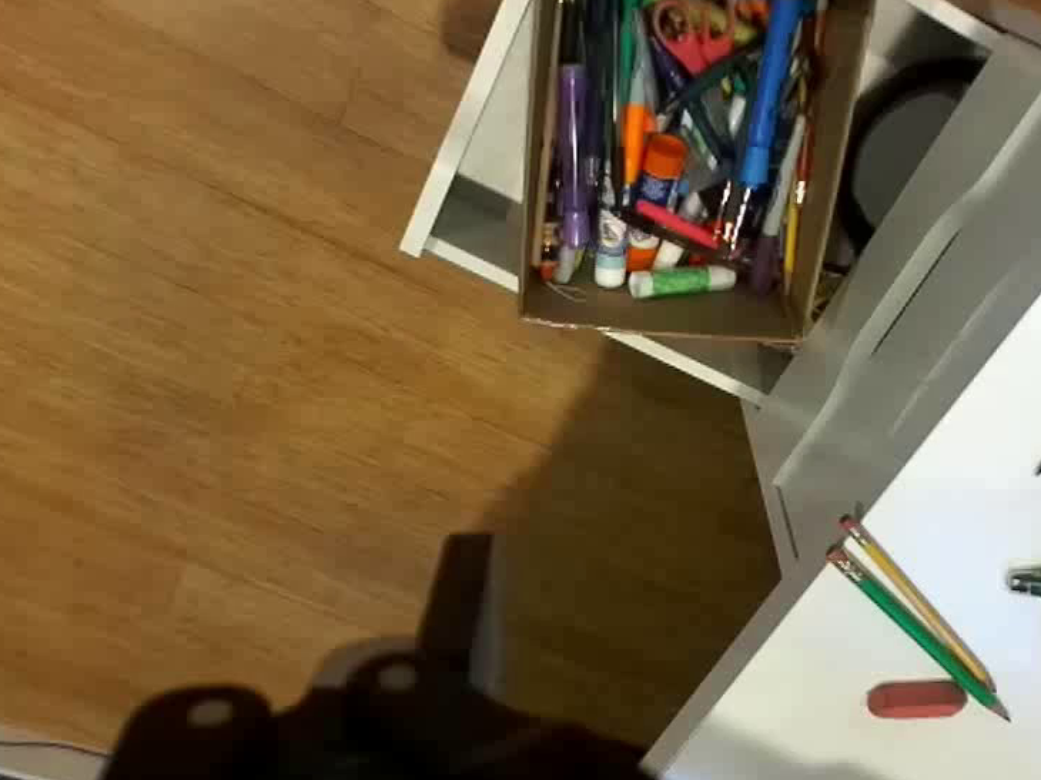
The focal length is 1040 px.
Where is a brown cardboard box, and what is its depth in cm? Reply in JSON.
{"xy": [736, 314], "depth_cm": 75.8}
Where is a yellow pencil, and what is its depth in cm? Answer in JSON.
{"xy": [850, 524], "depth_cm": 57.6}
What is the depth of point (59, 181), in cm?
124.2
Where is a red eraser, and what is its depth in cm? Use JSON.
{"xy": [913, 699], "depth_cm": 64.4}
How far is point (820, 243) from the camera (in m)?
0.695
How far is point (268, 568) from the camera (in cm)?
153.2
